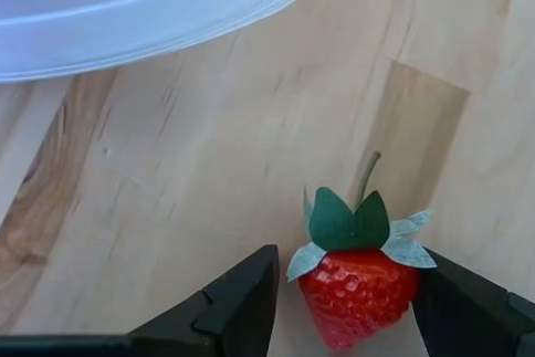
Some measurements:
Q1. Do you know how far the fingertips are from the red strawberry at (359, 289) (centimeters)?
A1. 1.9 centimeters.

